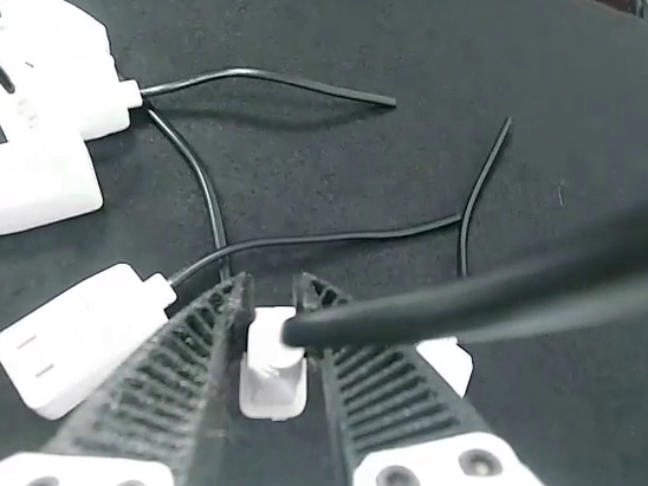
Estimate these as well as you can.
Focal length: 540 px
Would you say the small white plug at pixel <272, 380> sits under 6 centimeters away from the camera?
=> Nope.
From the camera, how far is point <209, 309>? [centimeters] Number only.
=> 11.5
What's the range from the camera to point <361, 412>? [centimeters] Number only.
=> 8.9
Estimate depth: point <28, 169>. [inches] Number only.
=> 7.7
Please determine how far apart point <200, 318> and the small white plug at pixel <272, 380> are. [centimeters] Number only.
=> 2.2
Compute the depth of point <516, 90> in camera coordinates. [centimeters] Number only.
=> 28.5
